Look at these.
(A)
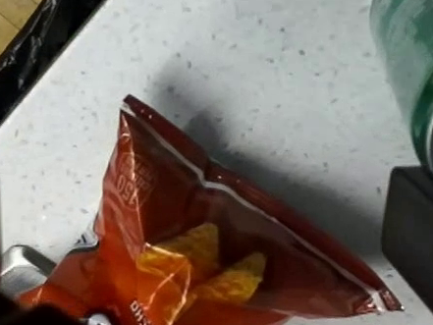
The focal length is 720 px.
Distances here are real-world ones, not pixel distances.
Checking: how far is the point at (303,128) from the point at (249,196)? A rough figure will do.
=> 36 millimetres
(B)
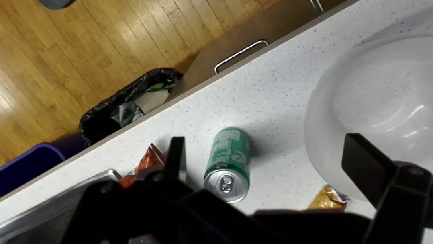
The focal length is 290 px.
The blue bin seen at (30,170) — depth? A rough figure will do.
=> 1300 millimetres
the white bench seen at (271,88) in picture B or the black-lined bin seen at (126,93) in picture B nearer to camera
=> the white bench
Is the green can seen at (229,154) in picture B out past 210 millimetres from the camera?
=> yes
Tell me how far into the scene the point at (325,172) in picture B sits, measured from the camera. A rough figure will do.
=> 379 millimetres
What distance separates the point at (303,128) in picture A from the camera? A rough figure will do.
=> 298 millimetres
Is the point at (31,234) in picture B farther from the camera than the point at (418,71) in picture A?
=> yes
